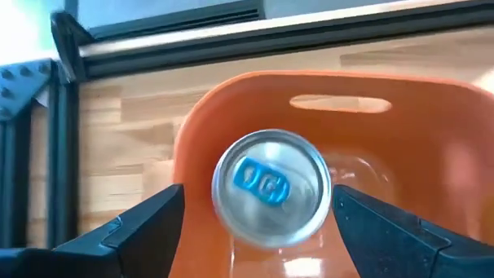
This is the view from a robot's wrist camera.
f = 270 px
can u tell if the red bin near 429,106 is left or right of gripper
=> Right
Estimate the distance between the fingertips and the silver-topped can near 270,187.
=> 0.4in
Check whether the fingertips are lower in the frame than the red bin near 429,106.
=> Yes
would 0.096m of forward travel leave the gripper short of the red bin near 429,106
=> No
